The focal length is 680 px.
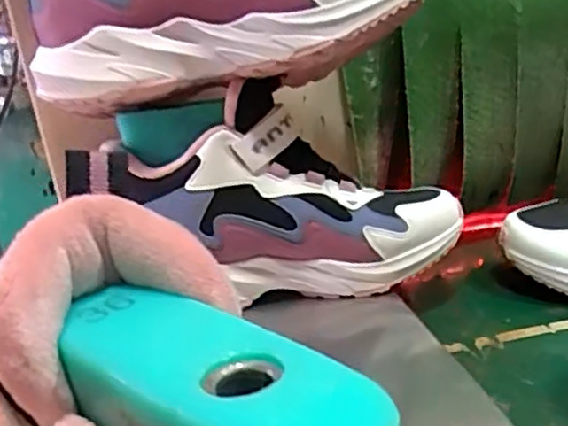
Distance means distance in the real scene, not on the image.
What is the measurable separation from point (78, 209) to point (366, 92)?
41.0 cm

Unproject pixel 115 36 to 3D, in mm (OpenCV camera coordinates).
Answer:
(-96, -102, 426)

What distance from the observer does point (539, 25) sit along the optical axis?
562 mm

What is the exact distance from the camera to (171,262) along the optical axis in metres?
0.159

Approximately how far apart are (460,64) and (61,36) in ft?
0.981

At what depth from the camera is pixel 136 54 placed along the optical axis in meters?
0.426

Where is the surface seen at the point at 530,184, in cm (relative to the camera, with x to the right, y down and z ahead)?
(22.6, -2.5, 60.2)

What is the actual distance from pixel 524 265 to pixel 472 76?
0.535ft

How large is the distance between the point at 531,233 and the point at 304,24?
23.6 cm

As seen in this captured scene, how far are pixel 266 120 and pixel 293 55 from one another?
53mm

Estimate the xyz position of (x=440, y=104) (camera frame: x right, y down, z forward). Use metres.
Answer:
(0.132, -0.089, 0.563)

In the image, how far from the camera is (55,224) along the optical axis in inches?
6.23

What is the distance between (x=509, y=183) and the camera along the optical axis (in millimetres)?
601

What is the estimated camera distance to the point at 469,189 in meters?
0.608

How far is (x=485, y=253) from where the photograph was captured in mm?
595

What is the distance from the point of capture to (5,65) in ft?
2.872

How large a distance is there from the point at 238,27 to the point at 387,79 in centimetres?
16.6

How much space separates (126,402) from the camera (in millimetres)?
131
